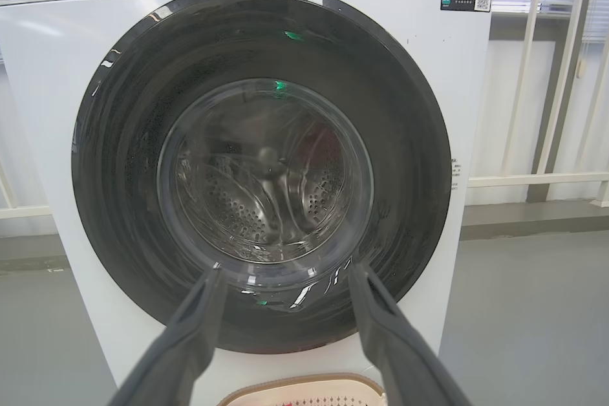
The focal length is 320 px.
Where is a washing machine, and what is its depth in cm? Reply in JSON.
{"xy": [247, 120], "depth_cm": 40.5}
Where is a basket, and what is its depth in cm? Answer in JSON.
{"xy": [336, 398], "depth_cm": 53.3}
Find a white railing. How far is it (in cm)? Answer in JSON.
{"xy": [31, 211], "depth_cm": 122.1}
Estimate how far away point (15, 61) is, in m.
0.342
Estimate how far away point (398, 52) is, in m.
0.337
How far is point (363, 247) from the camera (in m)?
0.446
